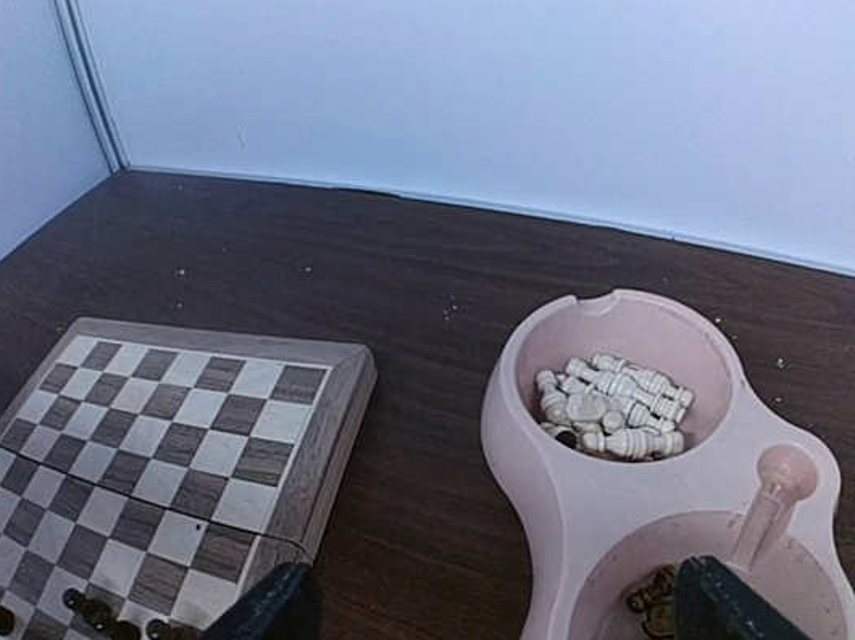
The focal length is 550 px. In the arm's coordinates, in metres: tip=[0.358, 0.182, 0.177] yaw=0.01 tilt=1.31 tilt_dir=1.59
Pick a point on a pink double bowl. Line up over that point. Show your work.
Pink double bowl: at (747, 498)
Going straight down, the gripper lands: below the picture
Error right in the picture ≈ 0.110 m
Error up in the picture ≈ 0.078 m
Picture right, in the arm's axes = (cos(yaw), sin(yaw)) = (cos(0.01), sin(0.01)) = (1.000, 0.010)
Picture up, in the arm's axes = (-sin(yaw), cos(yaw)) = (-0.010, 1.000)
Move = error right × picture right + error up × picture up = 0.110 × (1.000, 0.010) + 0.078 × (-0.010, 1.000) = (0.109, 0.079) m
New position = tip + move = (0.358, 0.182) + (0.109, 0.079) = (0.467, 0.261) m
Length of the move = √(0.109² + 0.079²) = 0.135 m
Lined up already (within 0.02 m)? 0.135 ≥ 0.02, so no
